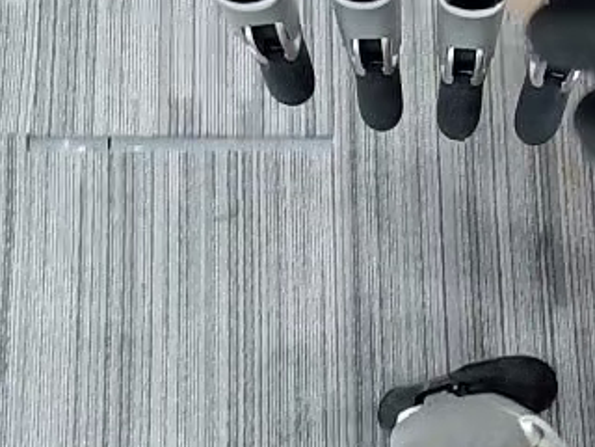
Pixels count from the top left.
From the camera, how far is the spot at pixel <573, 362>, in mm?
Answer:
About 503mm.
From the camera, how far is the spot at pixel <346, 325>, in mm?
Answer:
About 537mm.
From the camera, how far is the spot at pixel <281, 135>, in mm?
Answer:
About 581mm.
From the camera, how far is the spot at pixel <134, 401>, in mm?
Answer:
About 548mm.
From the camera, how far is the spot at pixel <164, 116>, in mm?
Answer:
About 597mm.
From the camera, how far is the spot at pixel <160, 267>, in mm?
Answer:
About 569mm.
